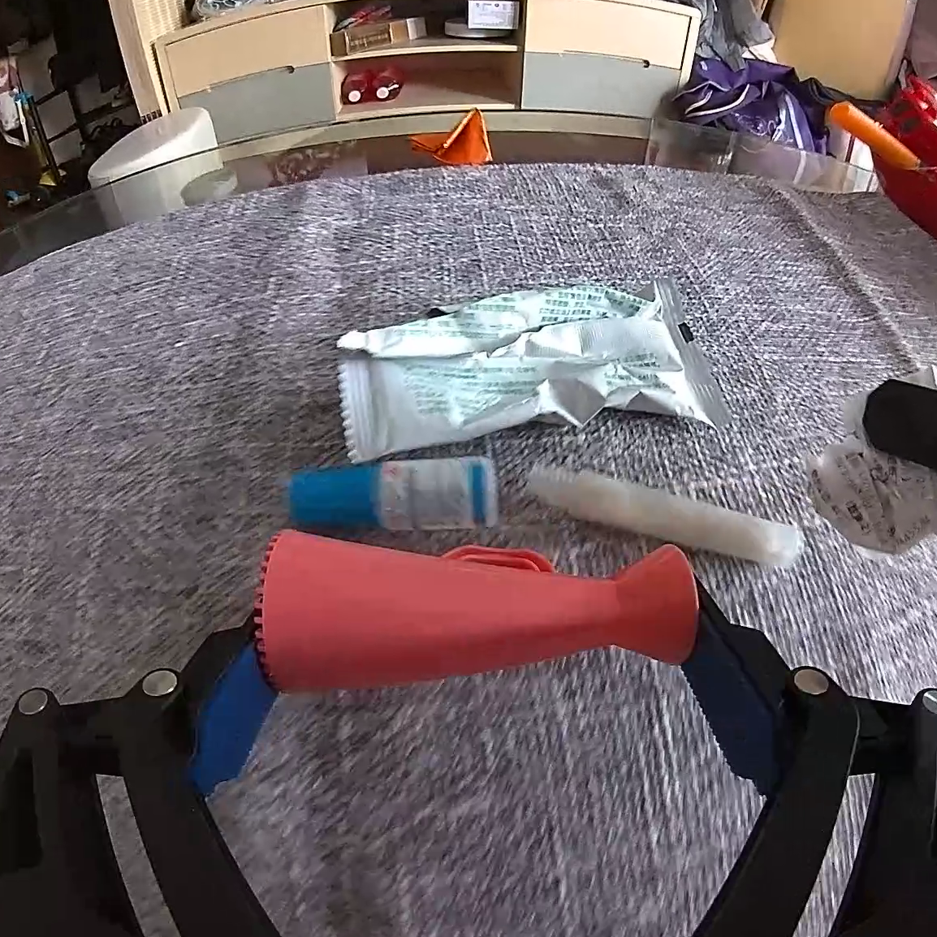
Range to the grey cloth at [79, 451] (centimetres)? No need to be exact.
15 centimetres
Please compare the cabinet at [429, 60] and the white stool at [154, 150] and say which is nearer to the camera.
The white stool
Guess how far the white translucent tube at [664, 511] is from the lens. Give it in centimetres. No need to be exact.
14 centimetres
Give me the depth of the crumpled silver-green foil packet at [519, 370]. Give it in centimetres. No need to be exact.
16 centimetres
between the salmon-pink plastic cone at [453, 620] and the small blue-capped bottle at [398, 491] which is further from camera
The small blue-capped bottle
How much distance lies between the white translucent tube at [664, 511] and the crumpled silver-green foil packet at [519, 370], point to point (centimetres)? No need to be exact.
6 centimetres
